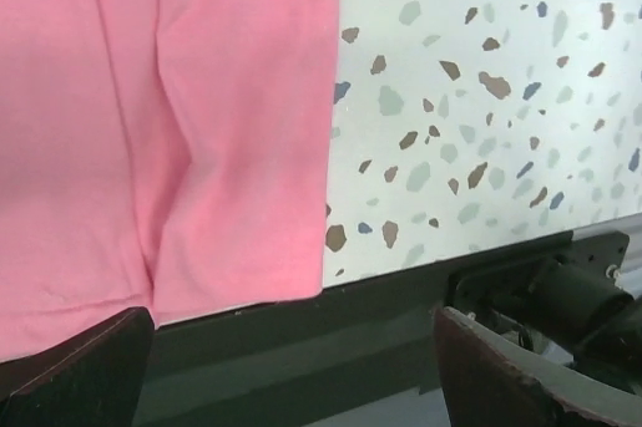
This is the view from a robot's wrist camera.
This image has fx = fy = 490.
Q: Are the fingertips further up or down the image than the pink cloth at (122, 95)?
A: down
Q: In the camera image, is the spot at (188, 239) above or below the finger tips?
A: above
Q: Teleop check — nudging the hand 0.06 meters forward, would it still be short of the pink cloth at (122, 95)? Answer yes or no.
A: yes
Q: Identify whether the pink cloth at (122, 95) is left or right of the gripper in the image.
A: left
